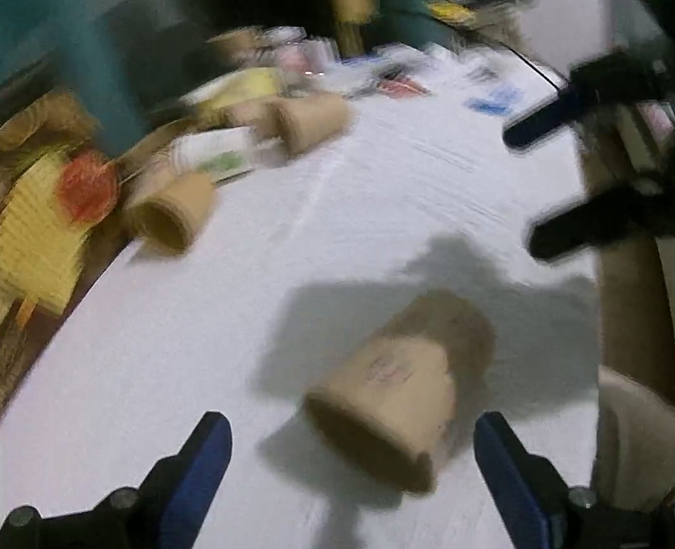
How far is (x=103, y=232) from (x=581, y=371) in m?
0.481

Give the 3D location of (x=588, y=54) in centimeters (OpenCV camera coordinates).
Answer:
(133.3, -124.3, 156.7)

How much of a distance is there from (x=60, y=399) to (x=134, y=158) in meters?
0.370

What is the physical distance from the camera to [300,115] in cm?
40.8

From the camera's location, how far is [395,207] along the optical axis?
1.108 ft

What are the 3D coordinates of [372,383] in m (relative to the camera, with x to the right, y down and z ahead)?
(0.014, 0.043, 0.150)

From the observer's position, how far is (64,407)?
0.902 ft

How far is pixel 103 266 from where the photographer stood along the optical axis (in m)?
0.408

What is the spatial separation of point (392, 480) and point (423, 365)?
0.216ft

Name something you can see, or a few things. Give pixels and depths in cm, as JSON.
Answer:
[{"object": "worktop", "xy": [164, 389], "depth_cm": 26.2}, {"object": "cup", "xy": [400, 383], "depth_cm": 15.0}]

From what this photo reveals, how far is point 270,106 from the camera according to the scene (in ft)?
1.380

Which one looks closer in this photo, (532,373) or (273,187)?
(532,373)

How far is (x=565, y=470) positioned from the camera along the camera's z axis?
15.9 cm

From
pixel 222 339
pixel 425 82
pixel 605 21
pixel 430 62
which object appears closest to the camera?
pixel 222 339

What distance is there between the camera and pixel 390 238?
12.29 inches

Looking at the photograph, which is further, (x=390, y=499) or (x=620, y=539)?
(x=390, y=499)

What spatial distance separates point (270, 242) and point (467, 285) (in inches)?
7.01

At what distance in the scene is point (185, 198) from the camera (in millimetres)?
361
